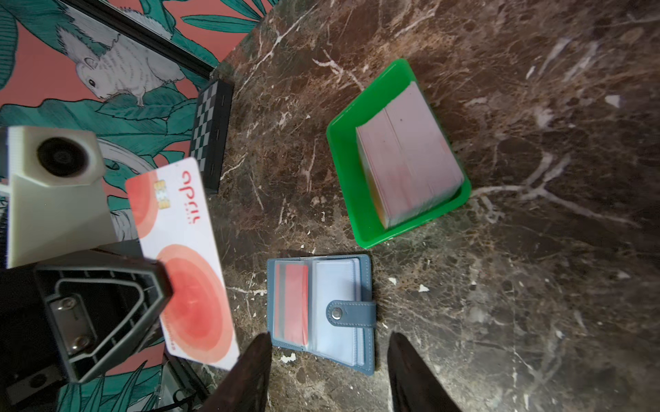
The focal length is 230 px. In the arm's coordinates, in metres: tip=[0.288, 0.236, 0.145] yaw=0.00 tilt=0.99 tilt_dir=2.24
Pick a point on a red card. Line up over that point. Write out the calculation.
Red card: pixel (295, 303)
Going straight down, the gripper lands at: (440, 311)
Gap right in the picture ≈ -0.163 m
Gap up in the picture ≈ -0.005 m (measured parallel to the ground, though from here the point appears above the landing spot)
Picture right, in the arm's axes = (cos(yaw), sin(yaw)) = (cos(0.00), sin(0.00)) = (1.000, 0.000)
Picture up, in the arm's axes = (-sin(yaw), cos(yaw)) = (0.000, 1.000)
Move = gap right · picture right + gap up · picture up = -0.163 · (1.000, 0.000) + (-0.005) · (0.000, 1.000) = (-0.163, -0.005) m
Target = tip + move = (0.288, 0.236) + (-0.163, -0.005) = (0.125, 0.231) m
Length of the move = √((-0.163)² + (-0.005)²) = 0.163 m
Lined up to begin with (within 0.02 m)? 0.163 ≥ 0.02, so no
